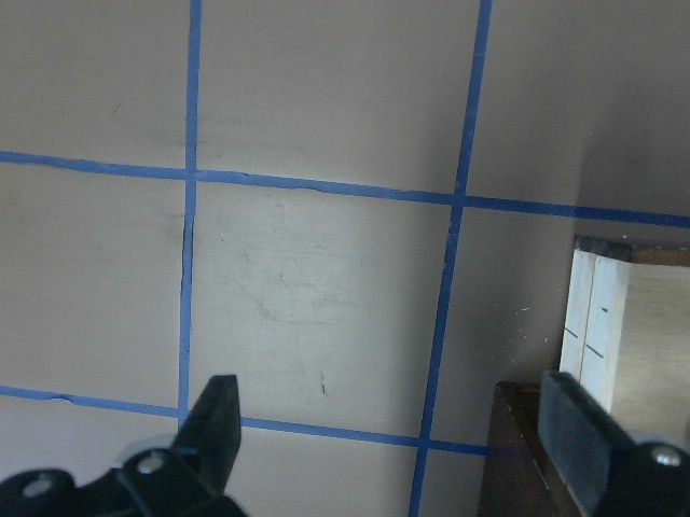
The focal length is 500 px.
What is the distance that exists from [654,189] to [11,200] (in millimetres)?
574

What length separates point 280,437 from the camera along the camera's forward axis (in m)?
0.493

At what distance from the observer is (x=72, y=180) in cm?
45.8

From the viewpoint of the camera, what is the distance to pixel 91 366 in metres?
0.492

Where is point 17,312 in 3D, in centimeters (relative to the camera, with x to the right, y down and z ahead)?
(-32.6, 5.4, 48.7)

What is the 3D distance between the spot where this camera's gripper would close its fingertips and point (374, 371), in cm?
32.1

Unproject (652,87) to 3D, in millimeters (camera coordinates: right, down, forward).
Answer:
(245, -139, 411)

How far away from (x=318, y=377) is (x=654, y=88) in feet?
1.255

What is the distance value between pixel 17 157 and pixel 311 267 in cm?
28.6

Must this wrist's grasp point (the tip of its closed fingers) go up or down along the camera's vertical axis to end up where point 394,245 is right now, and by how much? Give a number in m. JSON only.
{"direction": "up", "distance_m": 0.050}

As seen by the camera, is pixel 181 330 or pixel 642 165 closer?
pixel 642 165

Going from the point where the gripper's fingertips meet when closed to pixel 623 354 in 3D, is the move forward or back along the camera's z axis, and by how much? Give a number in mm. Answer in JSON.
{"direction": "forward", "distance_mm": 170}

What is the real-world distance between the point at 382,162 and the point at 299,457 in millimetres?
296

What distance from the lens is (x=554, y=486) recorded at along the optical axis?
319 mm

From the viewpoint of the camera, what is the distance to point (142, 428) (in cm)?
50.1

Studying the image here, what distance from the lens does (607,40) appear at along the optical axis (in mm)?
406

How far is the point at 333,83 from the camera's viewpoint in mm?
427

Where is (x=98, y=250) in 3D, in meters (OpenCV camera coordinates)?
(-0.237, -0.006, 0.469)

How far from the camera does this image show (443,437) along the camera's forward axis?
48.1cm

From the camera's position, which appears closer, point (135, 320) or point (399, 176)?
point (399, 176)

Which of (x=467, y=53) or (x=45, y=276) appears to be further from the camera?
(x=45, y=276)

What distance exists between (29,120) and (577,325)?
1.582ft

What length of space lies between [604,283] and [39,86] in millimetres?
479

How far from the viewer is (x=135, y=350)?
1.593 ft

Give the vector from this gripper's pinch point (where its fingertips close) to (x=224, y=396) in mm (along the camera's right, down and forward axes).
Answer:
(-45, -3, -29)
